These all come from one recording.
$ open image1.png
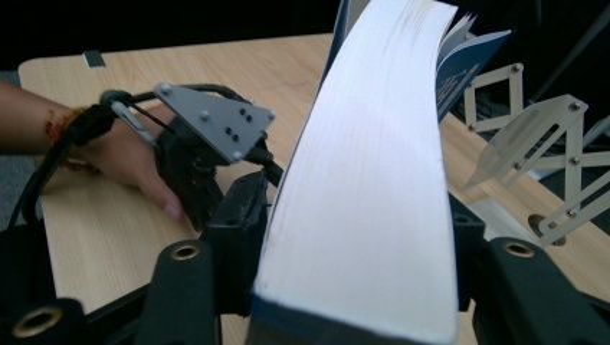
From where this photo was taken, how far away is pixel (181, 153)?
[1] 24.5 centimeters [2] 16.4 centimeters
[1]
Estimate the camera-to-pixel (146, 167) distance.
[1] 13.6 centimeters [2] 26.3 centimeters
[2]
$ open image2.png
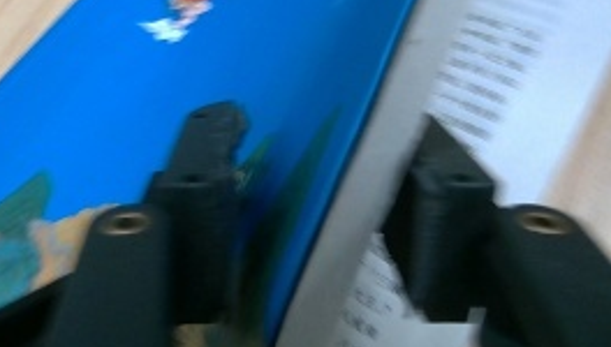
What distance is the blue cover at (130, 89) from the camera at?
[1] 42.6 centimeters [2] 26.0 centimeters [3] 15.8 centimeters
[3]
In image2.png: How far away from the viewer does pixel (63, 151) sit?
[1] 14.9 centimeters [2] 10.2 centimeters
[1]
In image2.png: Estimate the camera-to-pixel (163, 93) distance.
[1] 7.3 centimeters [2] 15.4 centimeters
[2]
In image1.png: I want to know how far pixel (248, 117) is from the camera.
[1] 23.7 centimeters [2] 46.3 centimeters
[1]
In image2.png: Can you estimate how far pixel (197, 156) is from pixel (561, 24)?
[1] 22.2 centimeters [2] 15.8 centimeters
[2]
